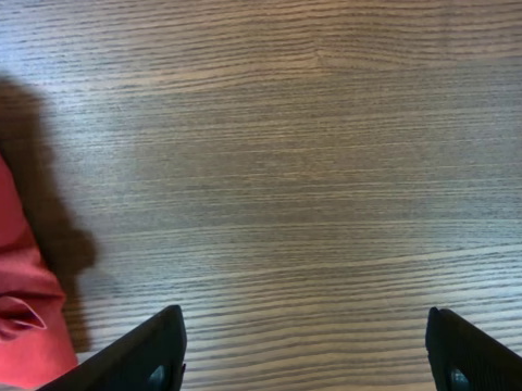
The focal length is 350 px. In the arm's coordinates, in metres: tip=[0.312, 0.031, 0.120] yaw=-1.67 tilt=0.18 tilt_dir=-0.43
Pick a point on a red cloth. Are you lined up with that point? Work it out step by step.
Red cloth: at (21, 351)
Going straight down, the gripper lands at: (302, 197)
Gap right in the picture ~ -0.170 m
Gap up in the picture ~ -0.086 m
Picture right, in the arm's axes = (cos(yaw), sin(yaw)) = (cos(-1.67), sin(-1.67)) = (-0.099, -0.995)
Picture up, in the arm's axes = (-sin(yaw), cos(yaw)) = (0.995, -0.099)
Move = gap right * picture right + gap up * picture up = -0.170 * (-0.099, -0.995) + (-0.086) * (0.995, -0.099) = (-0.069, 0.178) m
New position = tip + move = (0.312, 0.031) + (-0.069, 0.178) = (0.243, 0.209) m
Length of the move = sqrt((-0.069)**2 + 0.178**2) = 0.191 m
Lined up (within 0.02 m)? 0.191 >= 0.02, so no
